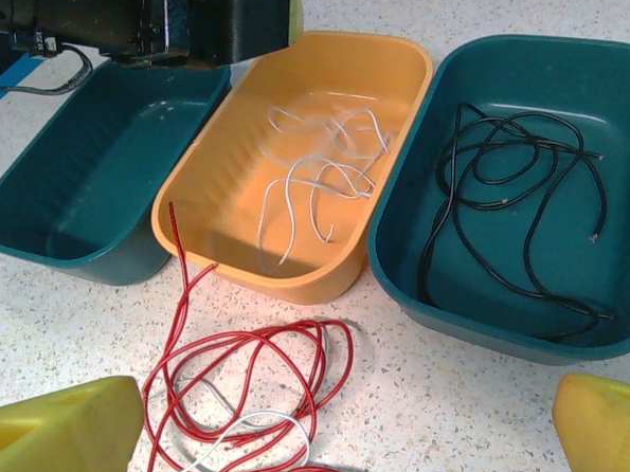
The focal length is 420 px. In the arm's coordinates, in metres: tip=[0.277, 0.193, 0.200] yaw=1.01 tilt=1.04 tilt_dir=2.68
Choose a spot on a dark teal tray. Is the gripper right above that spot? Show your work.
Dark teal tray: pixel (612, 88)
Going straight down, the gripper lands at: (401, 467)
Offset right in the image ≈ 0.186 m
Offset up in the image ≈ 0.249 m
Image right, in the arm's axes = (cos(yaw), sin(yaw)) = (cos(1.01), sin(1.01)) = (0.532, 0.847)
Image up, in the arm's axes = (-sin(yaw), cos(yaw)) = (-0.847, 0.532)
Move = offset right × image right + offset up × image up = 0.186 × (0.532, 0.847) + 0.249 × (-0.847, 0.532) = (-0.112, 0.290) m
Target = tip + move = (0.277, 0.193) + (-0.112, 0.290) = (0.165, 0.483) m
Distance to move = √((-0.112)² + 0.290²) = 0.311 m
Lined up (within 0.02 m)? 0.311 ≥ 0.02, so no
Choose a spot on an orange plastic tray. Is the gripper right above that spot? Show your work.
Orange plastic tray: pixel (333, 74)
Going straight down, the gripper lands at: (401, 467)
Offset right in the image ≈ -0.035 m
Offset up in the image ≈ 0.334 m
Image right, in the arm's axes = (cos(yaw), sin(yaw)) = (cos(1.01), sin(1.01)) = (0.532, 0.847)
Image up, in the arm's axes = (-sin(yaw), cos(yaw)) = (-0.847, 0.532)
Move = offset right × image right + offset up × image up = -0.035 × (0.532, 0.847) + 0.334 × (-0.847, 0.532) = (-0.302, 0.148) m
Target = tip + move = (0.277, 0.193) + (-0.302, 0.148) = (-0.025, 0.341) m
Distance to move = √((-0.302)² + 0.148²) = 0.336 m
Lined up (within 0.02 m)? 0.336 ≥ 0.02, so no
